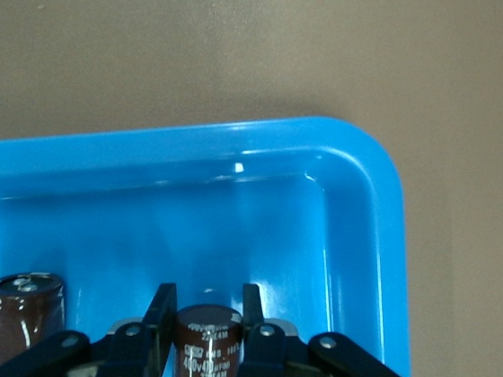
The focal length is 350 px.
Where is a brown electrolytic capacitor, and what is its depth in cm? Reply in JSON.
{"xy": [207, 344], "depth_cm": 12.7}
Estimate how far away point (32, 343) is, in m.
0.142
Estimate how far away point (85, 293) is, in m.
0.166
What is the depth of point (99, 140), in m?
0.134
